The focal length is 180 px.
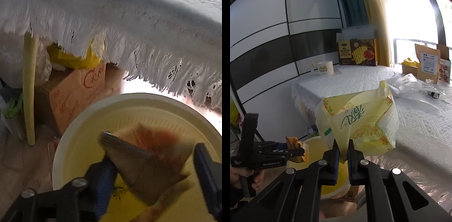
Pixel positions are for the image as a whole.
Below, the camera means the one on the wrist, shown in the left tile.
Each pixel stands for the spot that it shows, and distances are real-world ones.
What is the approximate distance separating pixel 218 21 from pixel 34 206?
221 millimetres

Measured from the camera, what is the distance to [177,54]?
193mm

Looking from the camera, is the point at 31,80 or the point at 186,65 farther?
the point at 31,80

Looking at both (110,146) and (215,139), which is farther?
(215,139)

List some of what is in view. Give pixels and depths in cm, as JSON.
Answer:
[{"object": "white fringed tablecloth", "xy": [129, 12], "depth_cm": 18.5}]

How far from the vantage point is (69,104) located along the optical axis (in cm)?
78.2

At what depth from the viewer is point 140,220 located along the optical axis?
3.95 inches

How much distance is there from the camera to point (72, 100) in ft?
2.59

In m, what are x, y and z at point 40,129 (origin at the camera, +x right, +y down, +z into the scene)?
(-0.352, 0.094, 0.845)

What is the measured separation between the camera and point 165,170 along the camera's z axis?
100 mm

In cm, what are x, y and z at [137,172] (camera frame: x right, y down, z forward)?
(1.4, 3.7, 10.1)

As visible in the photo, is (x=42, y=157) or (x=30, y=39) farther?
(x=42, y=157)

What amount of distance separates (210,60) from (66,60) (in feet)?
1.88

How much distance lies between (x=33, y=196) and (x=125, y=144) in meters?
0.06

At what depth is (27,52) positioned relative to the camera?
0.44 m

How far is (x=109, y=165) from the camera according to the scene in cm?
10.4

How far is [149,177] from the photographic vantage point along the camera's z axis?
101 millimetres

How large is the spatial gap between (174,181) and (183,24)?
0.515 ft
